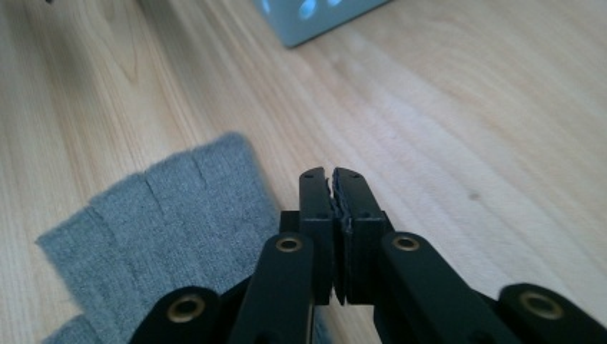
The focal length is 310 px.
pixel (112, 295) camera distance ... 12 cm
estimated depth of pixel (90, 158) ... 15 cm
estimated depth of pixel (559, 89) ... 14 cm
